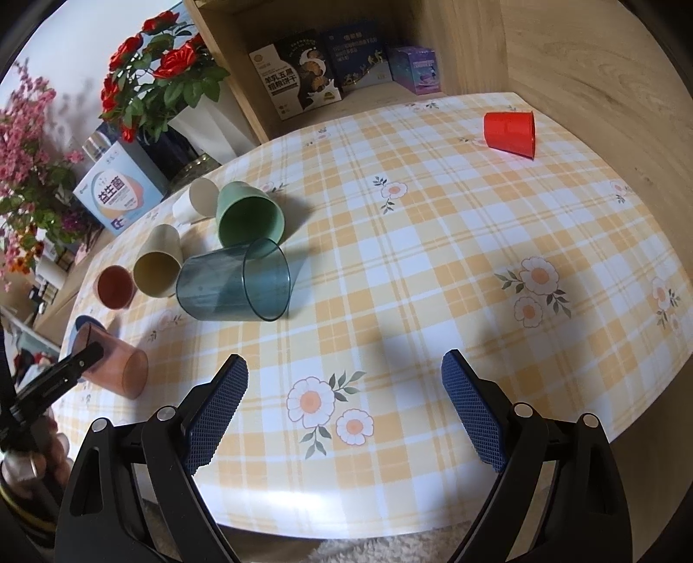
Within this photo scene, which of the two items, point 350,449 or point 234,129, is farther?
point 234,129

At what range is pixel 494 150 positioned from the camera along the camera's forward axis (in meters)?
0.280

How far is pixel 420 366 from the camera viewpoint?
177 millimetres

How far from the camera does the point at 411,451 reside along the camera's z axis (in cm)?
14.7

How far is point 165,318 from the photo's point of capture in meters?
0.285

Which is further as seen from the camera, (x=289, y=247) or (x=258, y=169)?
(x=258, y=169)

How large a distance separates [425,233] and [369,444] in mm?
185

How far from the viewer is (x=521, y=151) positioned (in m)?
0.250

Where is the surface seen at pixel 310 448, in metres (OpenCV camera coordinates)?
(-0.023, 0.115, 0.165)

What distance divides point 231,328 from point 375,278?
0.477ft

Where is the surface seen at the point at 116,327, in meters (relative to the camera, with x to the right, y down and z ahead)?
(-0.369, 0.066, 0.319)

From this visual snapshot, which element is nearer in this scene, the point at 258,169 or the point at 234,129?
the point at 258,169

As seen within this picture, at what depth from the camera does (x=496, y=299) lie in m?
0.184

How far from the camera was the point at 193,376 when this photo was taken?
0.741 ft

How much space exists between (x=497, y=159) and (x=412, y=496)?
360 millimetres

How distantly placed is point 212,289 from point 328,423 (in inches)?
5.31

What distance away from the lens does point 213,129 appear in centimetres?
42.3
